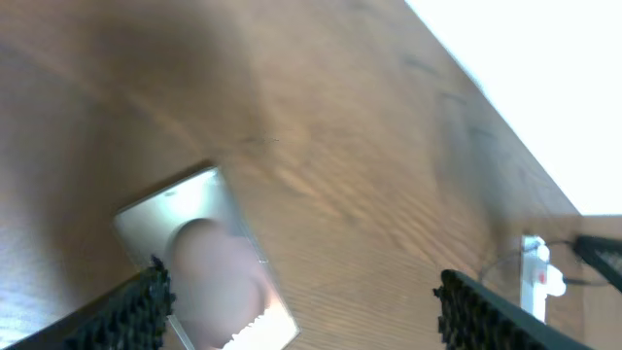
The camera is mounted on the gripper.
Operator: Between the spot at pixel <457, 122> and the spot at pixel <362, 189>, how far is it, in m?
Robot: ~0.263 meters.
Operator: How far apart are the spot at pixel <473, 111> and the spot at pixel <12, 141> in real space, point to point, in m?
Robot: ~0.603 meters.
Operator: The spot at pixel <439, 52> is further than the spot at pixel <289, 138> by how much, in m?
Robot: ~0.201 meters.
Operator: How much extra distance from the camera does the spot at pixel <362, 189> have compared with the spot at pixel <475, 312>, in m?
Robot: ~0.283 meters.
